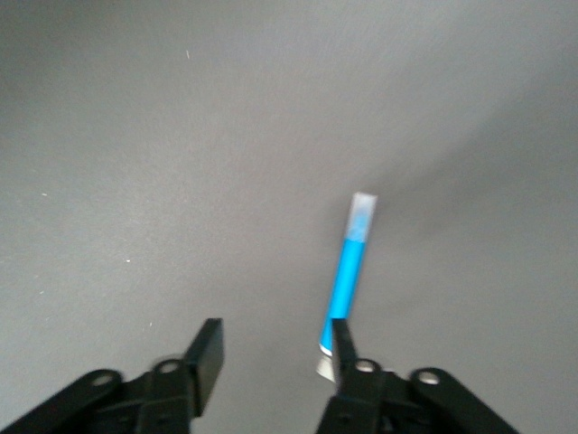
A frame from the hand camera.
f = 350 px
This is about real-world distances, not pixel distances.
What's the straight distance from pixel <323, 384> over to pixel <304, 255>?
11.7 cm
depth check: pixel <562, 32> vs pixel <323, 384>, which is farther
pixel <323, 384>
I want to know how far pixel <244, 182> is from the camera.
26.3 cm
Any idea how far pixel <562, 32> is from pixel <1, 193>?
42.5 cm
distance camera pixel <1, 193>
27.4 cm
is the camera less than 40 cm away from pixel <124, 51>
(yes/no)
yes
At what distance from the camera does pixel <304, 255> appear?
27.4 cm
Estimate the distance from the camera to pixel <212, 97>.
25.1 cm
